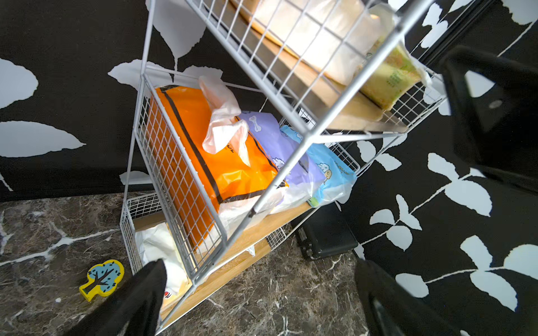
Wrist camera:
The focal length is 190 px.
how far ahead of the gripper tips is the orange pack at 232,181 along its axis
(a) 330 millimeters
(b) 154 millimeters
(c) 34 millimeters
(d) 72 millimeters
(d)

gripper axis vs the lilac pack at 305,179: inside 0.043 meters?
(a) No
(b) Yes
(a)

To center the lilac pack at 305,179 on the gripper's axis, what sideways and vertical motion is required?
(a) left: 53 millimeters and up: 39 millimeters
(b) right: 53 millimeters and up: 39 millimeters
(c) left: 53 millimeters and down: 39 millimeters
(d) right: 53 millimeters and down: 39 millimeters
(d)

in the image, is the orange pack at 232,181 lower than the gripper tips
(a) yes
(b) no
(b)

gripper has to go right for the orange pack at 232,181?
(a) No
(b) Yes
(a)

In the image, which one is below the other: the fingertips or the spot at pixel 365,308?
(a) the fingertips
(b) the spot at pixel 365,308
(b)

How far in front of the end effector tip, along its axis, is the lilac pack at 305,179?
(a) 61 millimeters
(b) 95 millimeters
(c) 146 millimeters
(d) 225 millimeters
(c)

